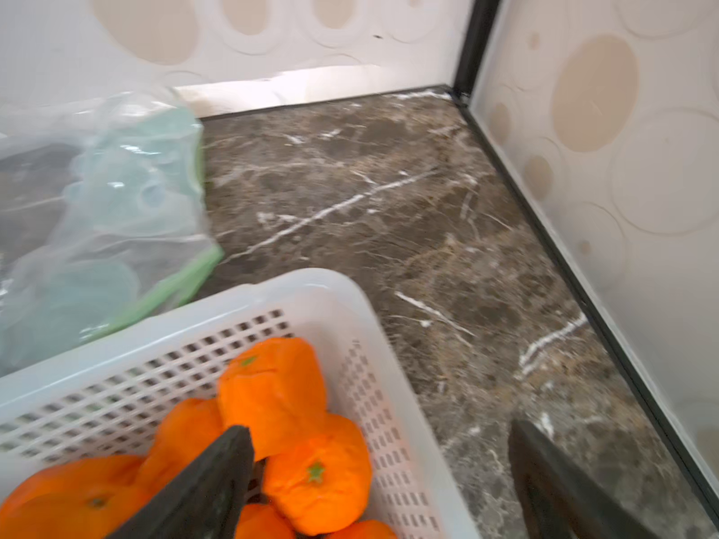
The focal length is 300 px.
Q: Answer this for the image: pixel (634, 361) closer to the camera than pixel (429, 21)? Reply YES or NO.
A: YES
Q: How far from pixel (497, 447) is pixel (634, 361)?
A: 8.2in
Q: Tell me the distance from the viewpoint to pixel (497, 447).
A: 9.5in
Q: how far apart pixel (429, 21) and pixel (439, 311)
A: 16.1in
Q: So how far away from us is pixel (318, 278) in this picture?
A: 7.7in
Q: Say whether pixel (439, 311) is located less than 20in from the camera that shot this. Reply YES or NO.
A: YES
Q: Of pixel (416, 516) and pixel (476, 503), which sits deeper in the scene?
A: pixel (476, 503)
